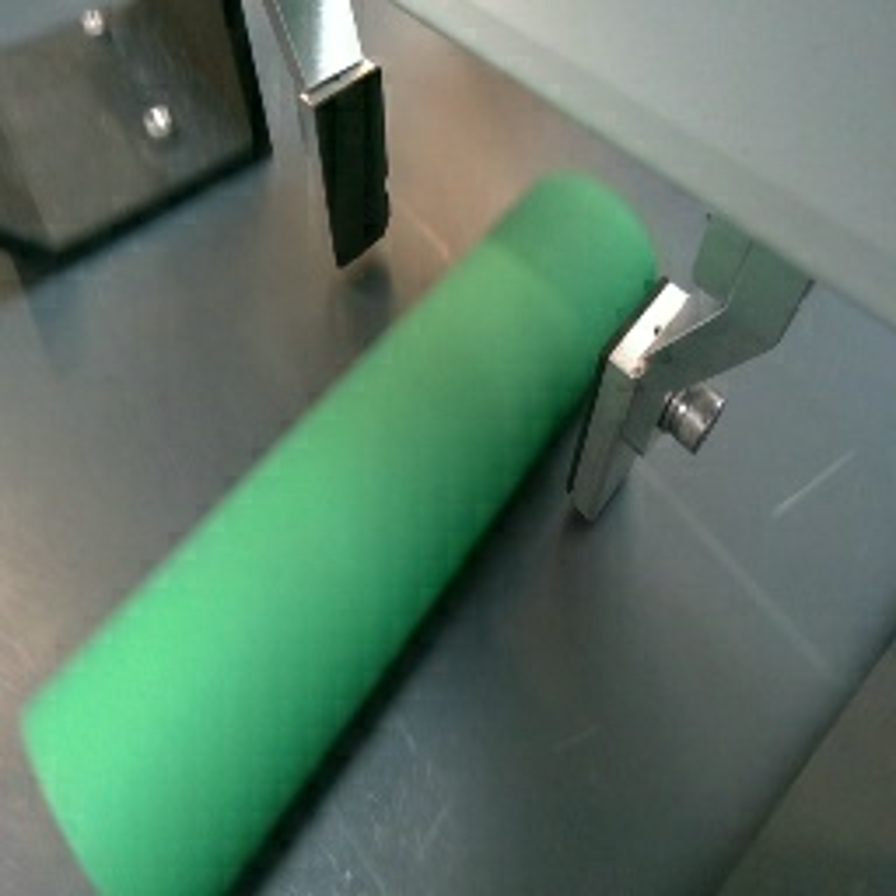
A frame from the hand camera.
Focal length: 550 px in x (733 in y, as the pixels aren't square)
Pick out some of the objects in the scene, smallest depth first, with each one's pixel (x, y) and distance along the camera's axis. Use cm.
green cylinder: [176, 736]; 8.5 cm
black metal plate: [78, 169]; 19.0 cm

